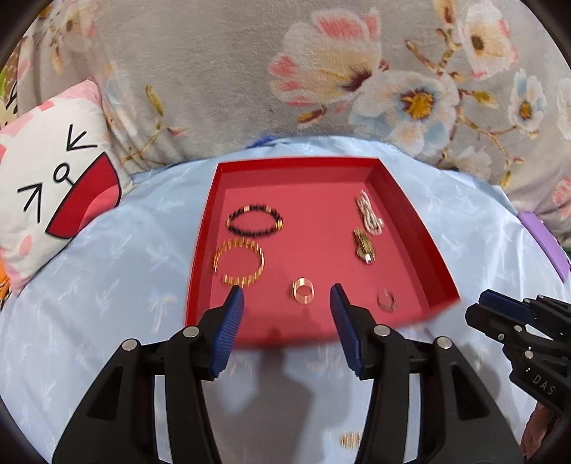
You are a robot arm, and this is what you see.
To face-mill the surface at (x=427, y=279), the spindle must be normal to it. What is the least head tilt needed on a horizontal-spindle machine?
around 3°

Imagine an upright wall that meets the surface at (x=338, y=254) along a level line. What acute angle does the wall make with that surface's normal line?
around 6°

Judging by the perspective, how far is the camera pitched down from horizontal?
around 43°

